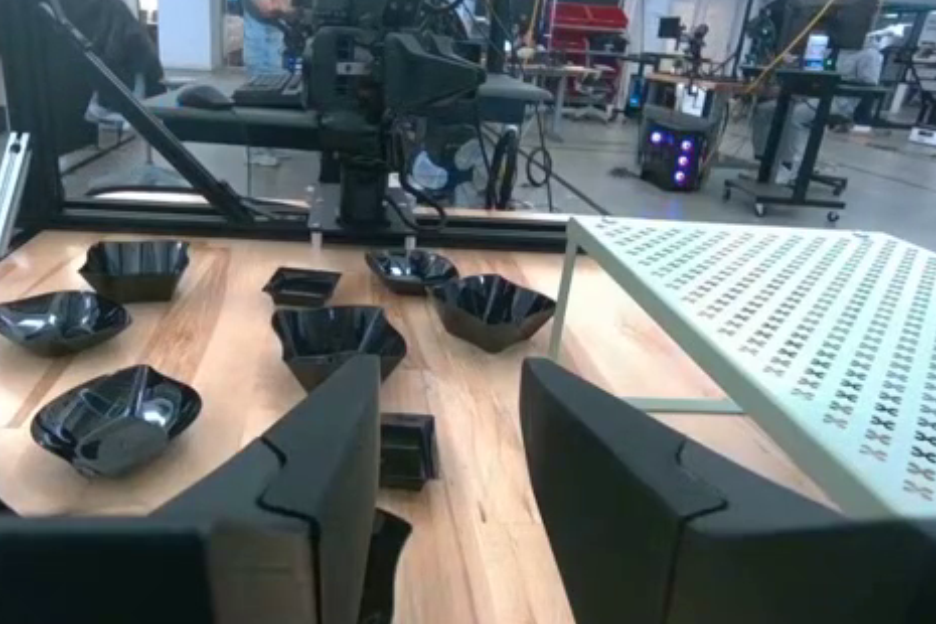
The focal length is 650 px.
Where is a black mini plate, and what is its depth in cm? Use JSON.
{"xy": [131, 270], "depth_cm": 58.2}
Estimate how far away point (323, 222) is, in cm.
75.5
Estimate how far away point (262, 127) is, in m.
1.199
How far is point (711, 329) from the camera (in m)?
0.264
